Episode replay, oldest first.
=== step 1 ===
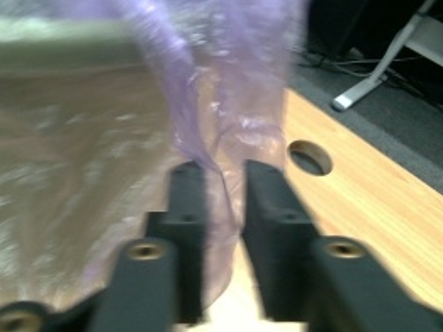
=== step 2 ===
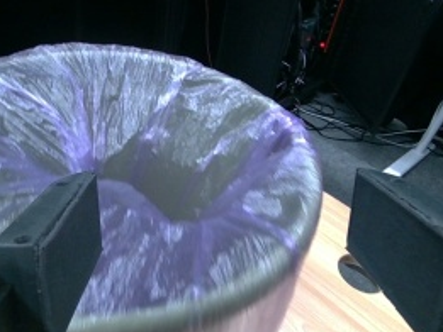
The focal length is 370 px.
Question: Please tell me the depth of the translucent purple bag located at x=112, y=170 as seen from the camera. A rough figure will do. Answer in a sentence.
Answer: The depth is 238 mm.

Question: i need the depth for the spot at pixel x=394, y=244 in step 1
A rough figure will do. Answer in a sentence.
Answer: It's about 346 mm away.

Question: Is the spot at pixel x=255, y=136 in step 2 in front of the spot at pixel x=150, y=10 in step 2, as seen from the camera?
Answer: yes

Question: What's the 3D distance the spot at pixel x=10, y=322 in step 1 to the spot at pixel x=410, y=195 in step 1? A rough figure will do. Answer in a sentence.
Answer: I get 412 mm.

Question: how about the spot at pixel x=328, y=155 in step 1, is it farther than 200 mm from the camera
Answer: yes

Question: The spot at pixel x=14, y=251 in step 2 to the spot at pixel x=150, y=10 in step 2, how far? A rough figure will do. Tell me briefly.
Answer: Just about 1640 mm.

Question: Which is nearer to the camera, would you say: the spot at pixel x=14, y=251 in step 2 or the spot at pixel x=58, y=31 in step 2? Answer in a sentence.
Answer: I'd say the spot at pixel x=14, y=251 in step 2.

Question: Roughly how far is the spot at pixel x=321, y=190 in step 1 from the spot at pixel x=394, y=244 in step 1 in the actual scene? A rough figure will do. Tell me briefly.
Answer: Straight line: 78 mm.

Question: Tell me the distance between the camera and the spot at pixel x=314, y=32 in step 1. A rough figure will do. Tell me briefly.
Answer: About 1861 mm from the camera.

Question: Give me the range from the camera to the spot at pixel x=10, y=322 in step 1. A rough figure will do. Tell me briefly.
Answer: Roughly 55 mm from the viewpoint.

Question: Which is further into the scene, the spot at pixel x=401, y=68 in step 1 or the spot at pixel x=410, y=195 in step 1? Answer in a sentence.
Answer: My answer is the spot at pixel x=401, y=68 in step 1.

